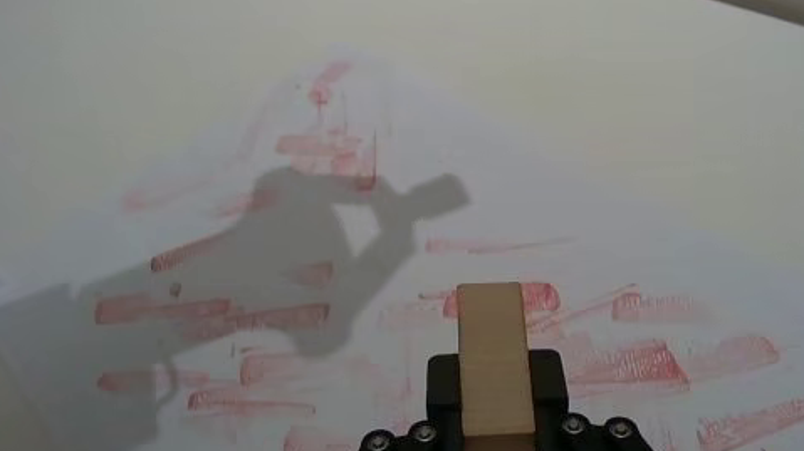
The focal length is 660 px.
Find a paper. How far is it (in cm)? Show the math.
Pixel: (207, 344)
Opposite edges: (2, 353), (798, 282)
Size in the image = sqrt((798 - 2)^2 + (353 - 282)^2) = 799 px
True size ≈ 29.6 cm
Depth = focal length * true size / size in the image = 660 * 29.6 / 799 = 24.5 cm
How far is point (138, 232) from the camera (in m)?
0.285
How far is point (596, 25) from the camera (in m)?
0.337
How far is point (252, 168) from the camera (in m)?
0.302
